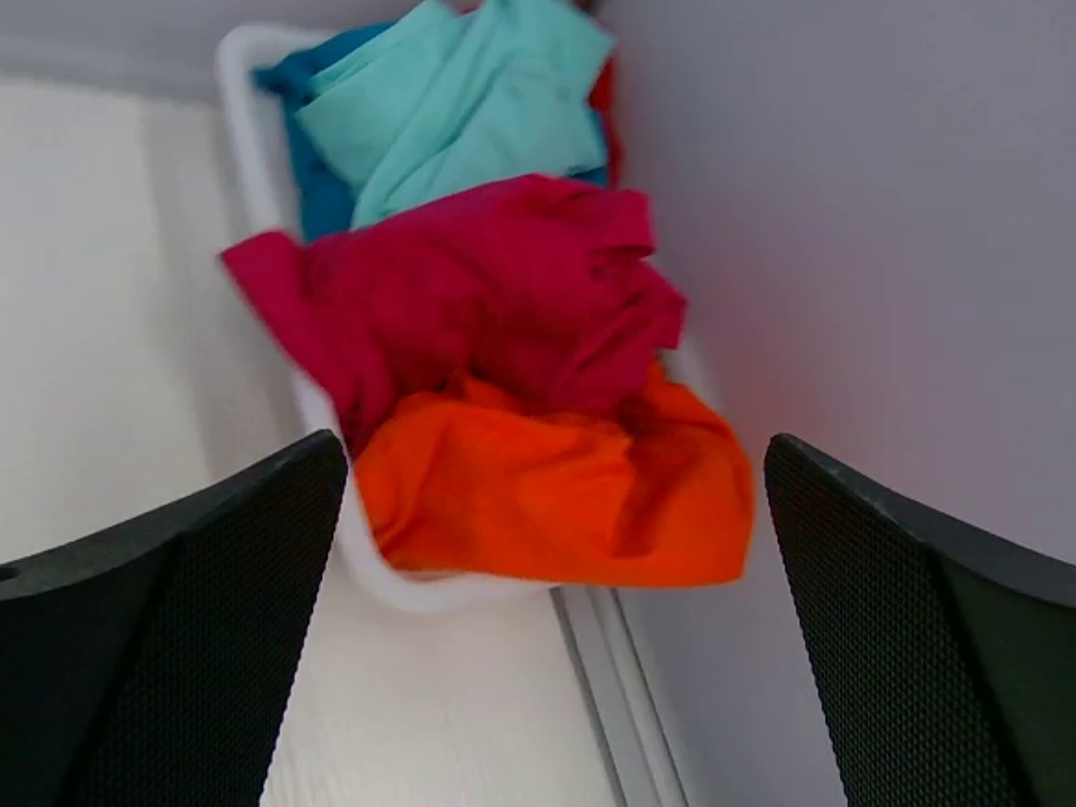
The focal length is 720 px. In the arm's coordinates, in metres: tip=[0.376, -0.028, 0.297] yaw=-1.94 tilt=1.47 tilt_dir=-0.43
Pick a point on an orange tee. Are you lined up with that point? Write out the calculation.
Orange tee: pixel (476, 483)
Spot straight below the gripper: (267, 669)
Error right in the picture ≈ 0.054 m
Error up in the picture ≈ 0.067 m
Picture right, in the arm's axes = (cos(yaw), sin(yaw)) = (cos(-1.94), sin(-1.94)) = (-0.361, -0.933)
Picture up, in the arm's axes = (-sin(yaw), cos(yaw)) = (0.933, -0.361)
Move = error right × picture right + error up × picture up = 0.054 × (-0.361, -0.933) + 0.067 × (0.933, -0.361) = (0.043, -0.075) m
New position = tip + move = (0.376, -0.028) + (0.043, -0.075) = (0.419, -0.103) m
Distance to move = √(0.043² + (-0.075)²) = 0.086 m
Lined up (within 0.02 m)? 0.086 ≥ 0.02, so no
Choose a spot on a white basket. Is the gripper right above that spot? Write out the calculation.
White basket: pixel (255, 46)
Spot straight below the gripper: (267, 669)
Error right in the picture ≈ -0.095 m
Error up in the picture ≈ 0.296 m
Picture right, in the arm's axes = (cos(yaw), sin(yaw)) = (cos(-1.94), sin(-1.94)) = (-0.361, -0.933)
Picture up, in the arm's axes = (-sin(yaw), cos(yaw)) = (0.933, -0.361)
Move = error right × picture right + error up × picture up = -0.095 × (-0.361, -0.933) + 0.296 × (0.933, -0.361) = (0.310, -0.018) m
New position = tip + move = (0.376, -0.028) + (0.310, -0.018) = (0.686, -0.046) m
Distance to move = √(0.310² + (-0.018)²) = 0.311 m
Lined up (within 0.02 m)? 0.311 ≥ 0.02, so no
